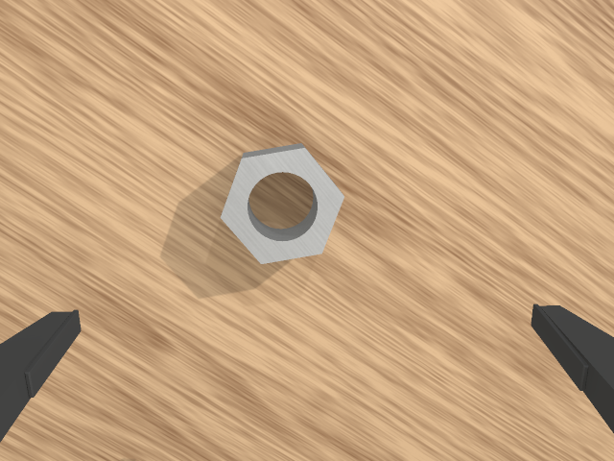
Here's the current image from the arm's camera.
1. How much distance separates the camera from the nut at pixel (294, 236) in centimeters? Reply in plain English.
Relative to the camera, the nut at pixel (294, 236) sits at a depth of 22.5cm.
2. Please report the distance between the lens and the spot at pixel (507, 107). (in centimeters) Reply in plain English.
From the viewpoint of this photo, the spot at pixel (507, 107) is 23.6cm away.
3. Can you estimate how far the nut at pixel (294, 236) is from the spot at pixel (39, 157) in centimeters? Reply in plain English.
The straight-line distance between the spot at pixel (39, 157) and the nut at pixel (294, 236) is 9.9cm.
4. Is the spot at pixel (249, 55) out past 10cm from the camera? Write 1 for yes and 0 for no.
1
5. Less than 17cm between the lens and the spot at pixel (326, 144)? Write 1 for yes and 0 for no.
0
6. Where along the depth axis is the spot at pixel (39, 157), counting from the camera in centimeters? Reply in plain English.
The distance from the camera to the spot at pixel (39, 157) comes out to 22.8cm.
